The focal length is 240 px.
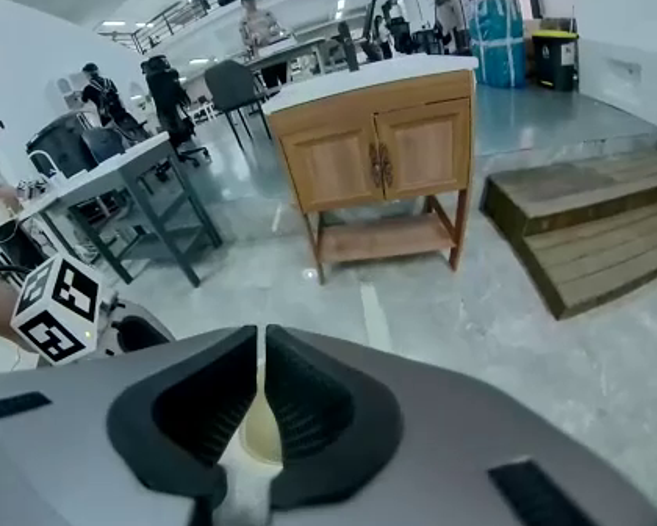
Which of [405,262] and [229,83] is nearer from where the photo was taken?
[405,262]

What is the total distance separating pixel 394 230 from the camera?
1.05m

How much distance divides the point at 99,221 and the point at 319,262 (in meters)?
2.15

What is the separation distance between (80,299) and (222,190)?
1398mm

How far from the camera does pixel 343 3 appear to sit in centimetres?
373.2

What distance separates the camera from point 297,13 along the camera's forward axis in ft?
12.40

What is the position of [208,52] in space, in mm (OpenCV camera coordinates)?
(-2703, -5180, 3885)

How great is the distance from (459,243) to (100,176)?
1515 millimetres

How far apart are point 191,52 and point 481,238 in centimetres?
703.3

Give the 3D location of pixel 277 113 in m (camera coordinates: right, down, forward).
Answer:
(-0.124, -0.408, 0.556)

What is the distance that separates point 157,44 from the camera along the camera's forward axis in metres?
3.41

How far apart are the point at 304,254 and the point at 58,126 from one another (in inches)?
91.69

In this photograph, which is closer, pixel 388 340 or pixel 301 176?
pixel 301 176

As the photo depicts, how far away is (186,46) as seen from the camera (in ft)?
11.95

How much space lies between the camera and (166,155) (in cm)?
91.1

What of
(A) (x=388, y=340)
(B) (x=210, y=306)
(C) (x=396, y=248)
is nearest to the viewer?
(A) (x=388, y=340)

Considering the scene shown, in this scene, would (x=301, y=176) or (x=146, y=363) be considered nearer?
(x=146, y=363)

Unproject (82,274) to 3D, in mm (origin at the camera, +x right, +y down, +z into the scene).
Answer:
(-222, 23, 147)

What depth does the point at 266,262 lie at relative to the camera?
1.25 m

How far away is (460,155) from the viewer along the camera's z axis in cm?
65.4

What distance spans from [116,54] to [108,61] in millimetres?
395

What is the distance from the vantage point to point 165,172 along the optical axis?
6.153ft

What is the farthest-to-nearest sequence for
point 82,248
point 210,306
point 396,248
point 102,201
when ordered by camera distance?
point 102,201 → point 82,248 → point 210,306 → point 396,248
